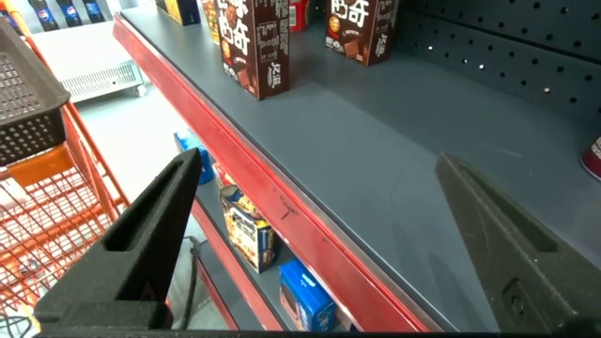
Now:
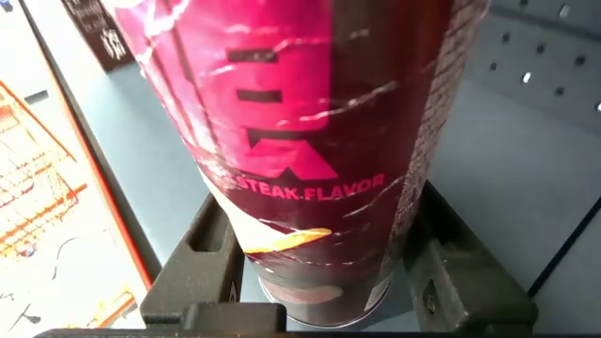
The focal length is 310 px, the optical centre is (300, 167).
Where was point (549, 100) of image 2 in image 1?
out of view
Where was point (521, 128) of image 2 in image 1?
out of view
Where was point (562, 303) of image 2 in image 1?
out of view
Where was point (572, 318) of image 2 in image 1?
out of view
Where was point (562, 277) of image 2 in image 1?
out of view
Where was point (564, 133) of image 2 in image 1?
out of view
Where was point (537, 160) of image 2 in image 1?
out of view
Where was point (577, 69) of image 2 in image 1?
out of view
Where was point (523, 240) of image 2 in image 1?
out of view
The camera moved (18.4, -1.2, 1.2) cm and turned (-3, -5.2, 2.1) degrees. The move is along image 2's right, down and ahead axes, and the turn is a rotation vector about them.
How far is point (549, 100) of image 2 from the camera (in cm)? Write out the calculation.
Match in image 1: out of view, so can't triangulate
Estimated depth ≈ 24.7 cm
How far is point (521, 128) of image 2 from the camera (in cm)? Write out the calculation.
Match in image 1: out of view, so can't triangulate
Estimated depth ≈ 25.5 cm
